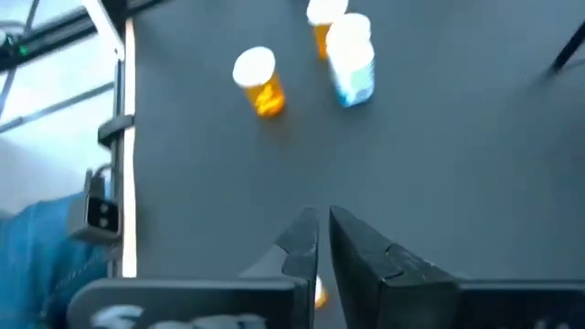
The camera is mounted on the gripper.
open gripper how much for the white cap at pixel <254, 64>? A rough figure will do.
Answer:
46 mm
Quick check: how far is the white bottle at pixel <350, 49> from the white cap at pixel <254, 64>? A rough figure will do.
Answer:
106 mm
In this picture, how far from the camera is the white bottle at pixel <350, 49>? A rough figure will do.
Answer:
291 mm
Could you estimate how far the white cap at pixel <254, 64> is from the camera? A rough figure will do.
Answer:
328 mm
